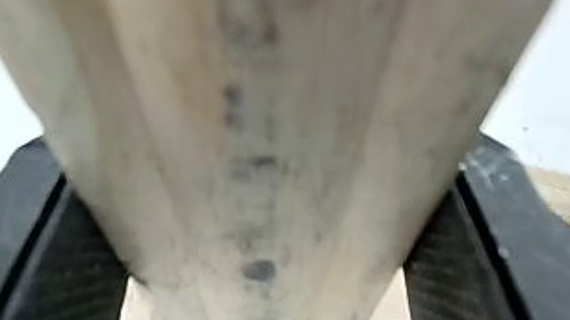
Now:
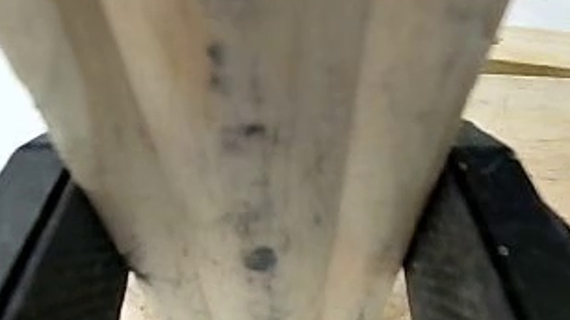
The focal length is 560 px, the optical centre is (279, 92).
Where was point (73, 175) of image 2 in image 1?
on the gripper
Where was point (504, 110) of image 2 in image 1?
hidden
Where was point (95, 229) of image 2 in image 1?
on the gripper
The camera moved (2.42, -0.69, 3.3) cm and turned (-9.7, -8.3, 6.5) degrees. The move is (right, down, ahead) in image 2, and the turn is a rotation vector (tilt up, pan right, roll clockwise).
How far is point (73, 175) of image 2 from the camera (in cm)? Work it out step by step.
Same point in image 1: it moves with the camera, so can't triangulate
Depth by eye ≈ 6.6 cm
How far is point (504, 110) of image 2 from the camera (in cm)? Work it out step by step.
Same point in image 1: hidden, so can't triangulate
Depth by eye ≈ 16.8 cm
